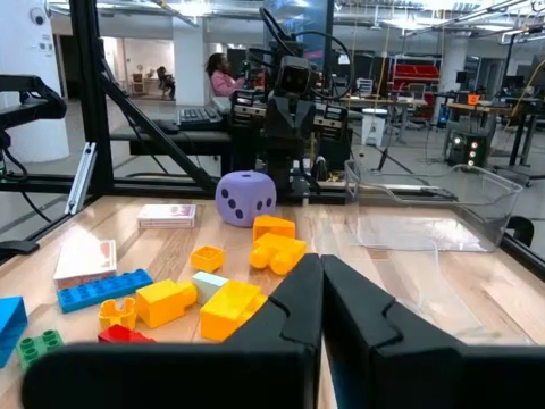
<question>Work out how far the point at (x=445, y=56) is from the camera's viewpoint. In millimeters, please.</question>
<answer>5248 mm</answer>
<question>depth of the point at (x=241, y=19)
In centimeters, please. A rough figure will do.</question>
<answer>512 cm</answer>
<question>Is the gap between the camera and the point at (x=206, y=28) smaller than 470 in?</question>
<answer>Yep</answer>
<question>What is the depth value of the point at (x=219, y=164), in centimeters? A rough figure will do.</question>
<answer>118 cm</answer>
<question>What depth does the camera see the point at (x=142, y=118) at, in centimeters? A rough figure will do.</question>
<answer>72 cm</answer>
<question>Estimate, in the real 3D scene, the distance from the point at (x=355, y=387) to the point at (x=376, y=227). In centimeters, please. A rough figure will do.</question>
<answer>53 cm</answer>
